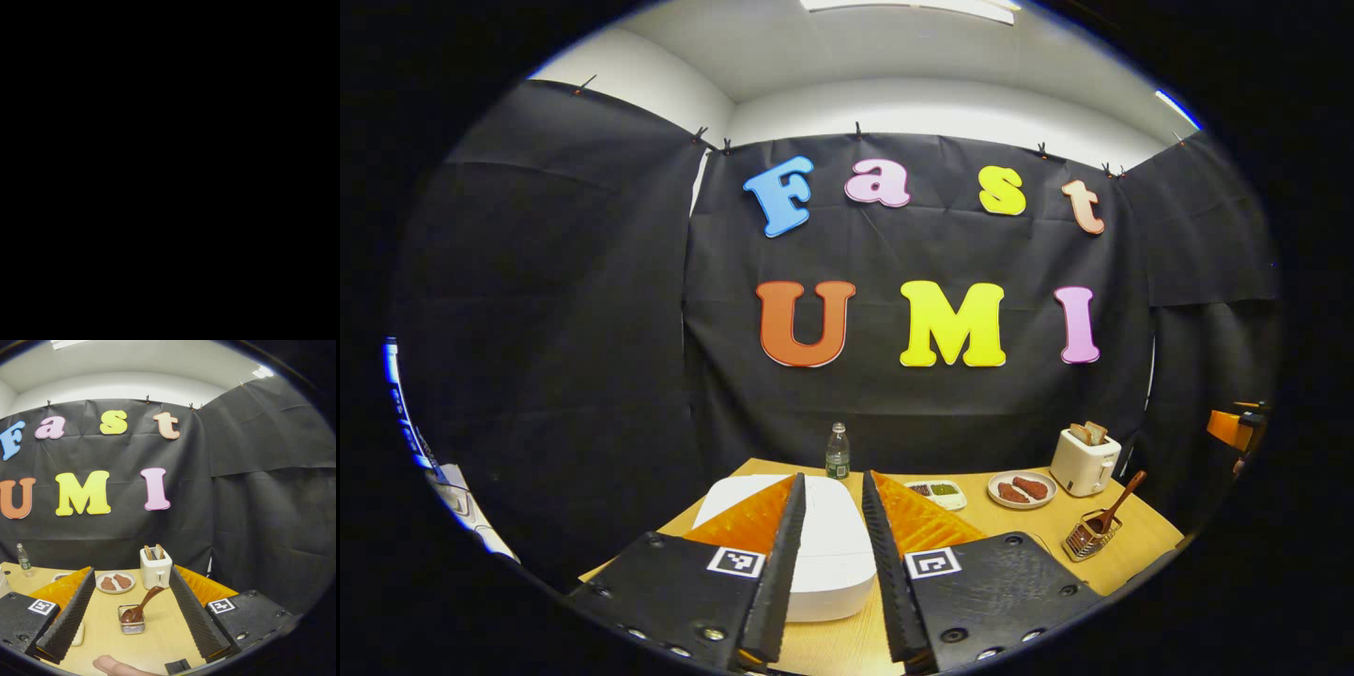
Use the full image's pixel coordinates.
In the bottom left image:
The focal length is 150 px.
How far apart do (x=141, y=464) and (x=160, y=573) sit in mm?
722

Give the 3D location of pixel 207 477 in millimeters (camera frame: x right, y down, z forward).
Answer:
(296, -250, 1041)

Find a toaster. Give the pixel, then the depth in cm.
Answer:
[156,568], 56.0 cm

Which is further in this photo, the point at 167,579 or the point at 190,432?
the point at 190,432

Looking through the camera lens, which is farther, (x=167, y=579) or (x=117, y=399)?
(x=117, y=399)

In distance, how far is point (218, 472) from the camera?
993mm

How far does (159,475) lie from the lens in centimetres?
92.5

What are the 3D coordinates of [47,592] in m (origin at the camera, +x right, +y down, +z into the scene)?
(-0.079, 0.070, 0.063)

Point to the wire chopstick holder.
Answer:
(132, 626)

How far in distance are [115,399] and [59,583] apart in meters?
1.29

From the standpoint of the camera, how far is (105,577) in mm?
635

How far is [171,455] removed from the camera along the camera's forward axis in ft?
3.14

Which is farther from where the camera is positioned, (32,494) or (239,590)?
(239,590)

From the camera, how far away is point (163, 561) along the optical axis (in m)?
0.59

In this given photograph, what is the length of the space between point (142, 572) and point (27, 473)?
0.98 metres

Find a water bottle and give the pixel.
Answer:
(21, 558)

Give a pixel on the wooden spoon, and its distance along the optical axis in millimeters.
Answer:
(142, 605), 339 millimeters

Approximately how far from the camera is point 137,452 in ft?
2.94

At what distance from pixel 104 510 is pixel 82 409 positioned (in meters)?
0.87

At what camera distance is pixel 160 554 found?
2.109 ft

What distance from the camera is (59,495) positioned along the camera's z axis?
722mm
